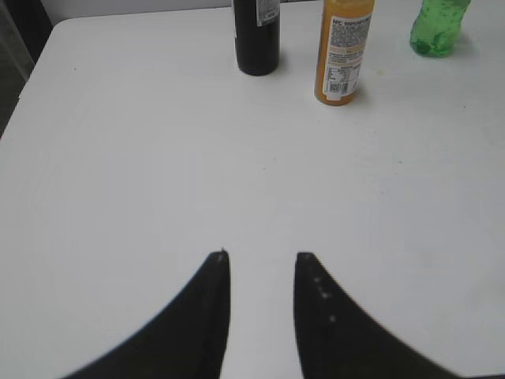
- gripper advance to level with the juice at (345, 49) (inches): 13.4
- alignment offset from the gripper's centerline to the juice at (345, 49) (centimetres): right 9.5, up 5.0
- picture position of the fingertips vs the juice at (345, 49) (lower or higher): lower
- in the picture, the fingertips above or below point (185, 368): above
